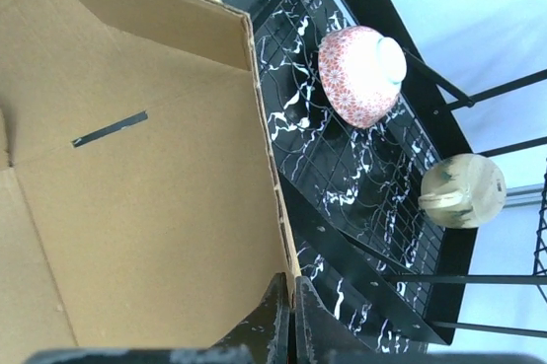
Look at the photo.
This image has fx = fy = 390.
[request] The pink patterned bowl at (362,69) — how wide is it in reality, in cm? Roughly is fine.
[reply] 11 cm wide.
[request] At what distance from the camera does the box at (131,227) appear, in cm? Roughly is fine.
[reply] 19 cm.
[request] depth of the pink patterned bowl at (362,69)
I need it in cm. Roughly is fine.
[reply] The camera is 40 cm from the pink patterned bowl at (362,69).
